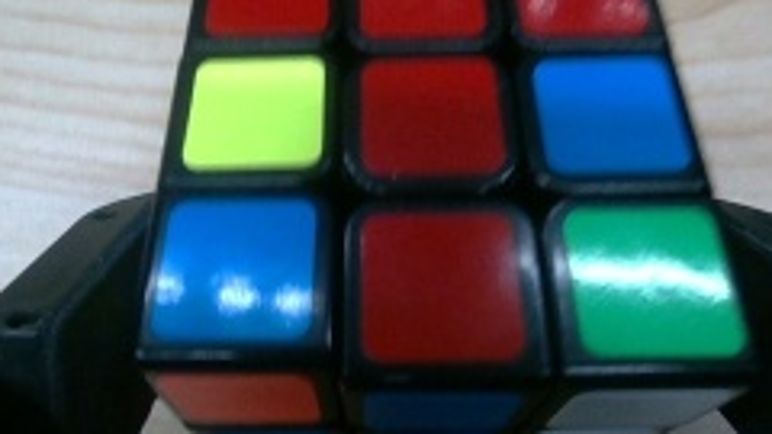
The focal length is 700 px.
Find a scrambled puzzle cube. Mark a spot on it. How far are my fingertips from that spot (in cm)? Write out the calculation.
Where the fingertips would meet: at (411, 246), depth ≈ 11.2 cm
Scrambled puzzle cube: at (445, 303), depth ≈ 5.7 cm
Forward = object depth - fingertip depth = 5.7 - 11.2 = -5.5 cm
Right of the fingertips ≈ -0.1 cm
Down from the fingertips ≈ 0.2 cm
Straight-line distance = √(forward² + right² + down²) = √((-5.5)² + (-0.1)² + 0.2²) = 5.5 cm
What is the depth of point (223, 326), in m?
0.056
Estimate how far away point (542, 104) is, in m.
0.066
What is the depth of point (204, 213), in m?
0.061
